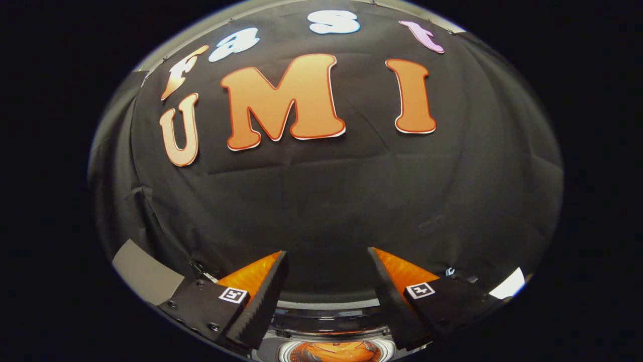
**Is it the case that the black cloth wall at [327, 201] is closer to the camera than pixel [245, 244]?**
Yes

